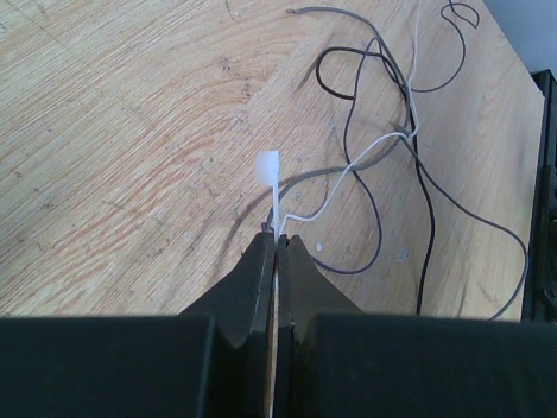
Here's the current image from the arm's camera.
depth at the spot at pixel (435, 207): 15.3 inches.
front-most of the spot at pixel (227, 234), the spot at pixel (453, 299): The spot at pixel (227, 234).
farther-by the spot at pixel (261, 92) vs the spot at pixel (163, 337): 10.1 inches.
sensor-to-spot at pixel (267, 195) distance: 10.7 inches.
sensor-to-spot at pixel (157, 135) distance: 9.2 inches.
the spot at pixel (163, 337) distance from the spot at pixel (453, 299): 14.6 inches.
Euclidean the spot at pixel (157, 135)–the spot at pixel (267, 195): 2.9 inches.
